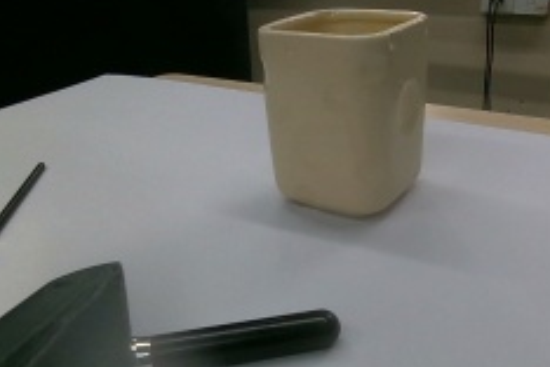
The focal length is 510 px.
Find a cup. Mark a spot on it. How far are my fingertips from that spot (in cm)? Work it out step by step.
Where the fingertips would meet: pixel (368, 275), depth ≈ 11.2 cm
Cup: pixel (341, 55), depth ≈ 26.1 cm
Ahead = object depth - fingertip depth = 26.1 - 11.2 = 14.9 cm
Right of the fingertips ≈ -0.2 cm
Down from the fingertips ≈ -10.4 cm
Total distance = √(ahead² + right² + down²) = √(14.9² + (-0.2)² + (-10.4)²) = 18.2 cm
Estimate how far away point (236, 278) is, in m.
0.272
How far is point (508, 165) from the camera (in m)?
0.371
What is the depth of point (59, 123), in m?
0.511
